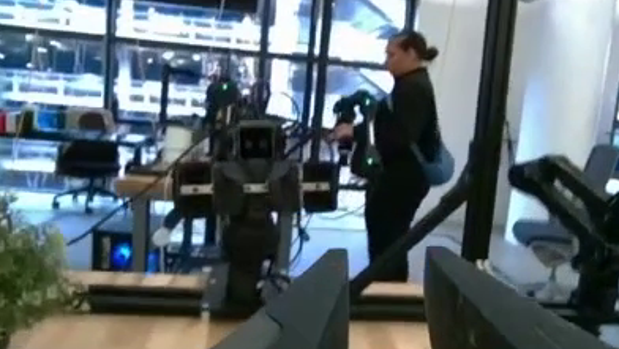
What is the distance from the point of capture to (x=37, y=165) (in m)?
4.245

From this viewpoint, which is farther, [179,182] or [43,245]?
[179,182]

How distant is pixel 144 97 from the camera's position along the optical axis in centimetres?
447.3

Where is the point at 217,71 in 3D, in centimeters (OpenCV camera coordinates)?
(-79.4, -89.1, 452.8)

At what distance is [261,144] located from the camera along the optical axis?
2.066ft

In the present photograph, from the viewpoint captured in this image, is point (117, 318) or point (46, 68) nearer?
point (117, 318)

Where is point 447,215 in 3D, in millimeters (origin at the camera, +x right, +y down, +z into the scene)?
(219, 65, 794)

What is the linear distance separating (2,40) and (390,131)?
143.49 inches

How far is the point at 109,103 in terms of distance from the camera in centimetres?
441.4

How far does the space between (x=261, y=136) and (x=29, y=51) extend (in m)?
4.435

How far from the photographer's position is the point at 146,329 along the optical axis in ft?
2.388

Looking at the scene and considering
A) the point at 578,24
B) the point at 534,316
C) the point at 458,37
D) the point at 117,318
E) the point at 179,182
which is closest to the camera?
the point at 534,316

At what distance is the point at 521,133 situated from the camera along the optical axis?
4.300m

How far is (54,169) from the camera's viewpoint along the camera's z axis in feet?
13.960

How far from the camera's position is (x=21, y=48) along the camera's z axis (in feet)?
14.221

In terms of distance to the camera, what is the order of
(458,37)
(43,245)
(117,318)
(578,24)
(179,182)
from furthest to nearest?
(458,37) → (578,24) → (117,318) → (179,182) → (43,245)

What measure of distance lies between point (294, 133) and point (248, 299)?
0.931ft

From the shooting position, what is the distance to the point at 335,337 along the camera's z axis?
0.080 meters

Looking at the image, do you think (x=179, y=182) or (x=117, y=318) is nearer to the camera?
(x=179, y=182)

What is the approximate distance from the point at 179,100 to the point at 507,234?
3.040 m

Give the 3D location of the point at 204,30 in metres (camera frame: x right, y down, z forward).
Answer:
(-0.898, -1.241, 4.505)

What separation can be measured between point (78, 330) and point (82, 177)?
369.4cm

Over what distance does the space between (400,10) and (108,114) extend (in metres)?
2.793
